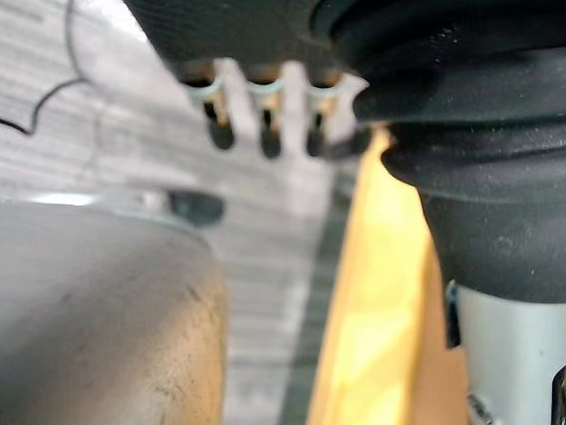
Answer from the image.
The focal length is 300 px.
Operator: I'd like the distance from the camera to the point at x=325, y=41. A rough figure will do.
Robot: ~7 cm
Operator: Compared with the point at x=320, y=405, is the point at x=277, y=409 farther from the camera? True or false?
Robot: true
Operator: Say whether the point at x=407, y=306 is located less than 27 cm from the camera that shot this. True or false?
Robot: false
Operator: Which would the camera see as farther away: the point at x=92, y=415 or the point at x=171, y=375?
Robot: the point at x=171, y=375
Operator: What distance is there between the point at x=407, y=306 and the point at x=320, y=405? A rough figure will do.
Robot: ~21 cm
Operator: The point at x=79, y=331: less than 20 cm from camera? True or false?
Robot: true
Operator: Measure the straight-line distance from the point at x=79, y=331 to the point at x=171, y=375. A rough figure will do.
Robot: ~3 cm
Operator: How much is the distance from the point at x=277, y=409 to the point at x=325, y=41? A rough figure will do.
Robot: ~72 cm
